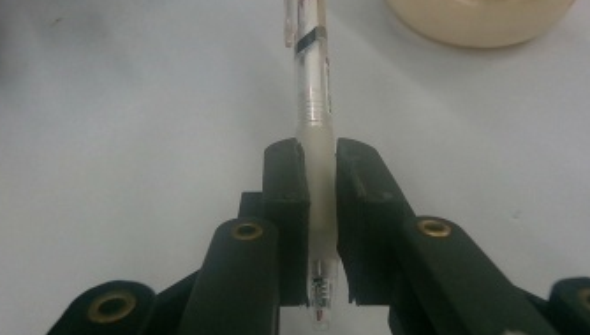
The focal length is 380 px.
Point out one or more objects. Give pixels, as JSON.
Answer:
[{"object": "clear pen", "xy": [310, 96]}]

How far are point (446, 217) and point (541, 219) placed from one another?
1.48 inches

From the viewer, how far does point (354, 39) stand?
215 mm

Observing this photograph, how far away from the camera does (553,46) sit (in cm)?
20.4

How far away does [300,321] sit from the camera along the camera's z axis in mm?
136

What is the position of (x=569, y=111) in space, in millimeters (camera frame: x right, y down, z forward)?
(129, -26, 181)

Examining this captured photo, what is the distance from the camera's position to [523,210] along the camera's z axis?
0.513 ft

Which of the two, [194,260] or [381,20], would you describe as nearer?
[194,260]

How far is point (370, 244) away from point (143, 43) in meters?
0.197

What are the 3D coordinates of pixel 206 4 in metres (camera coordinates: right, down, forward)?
(-0.055, -0.102, 0.239)

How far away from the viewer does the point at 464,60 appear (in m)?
0.202

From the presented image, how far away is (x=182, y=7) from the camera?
238 mm

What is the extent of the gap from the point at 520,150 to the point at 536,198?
0.024 m

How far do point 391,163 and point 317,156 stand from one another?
0.084 meters

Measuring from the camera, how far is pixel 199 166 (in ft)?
0.568

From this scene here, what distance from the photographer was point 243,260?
66mm

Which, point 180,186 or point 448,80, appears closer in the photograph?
point 180,186

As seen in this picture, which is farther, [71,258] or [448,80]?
[448,80]
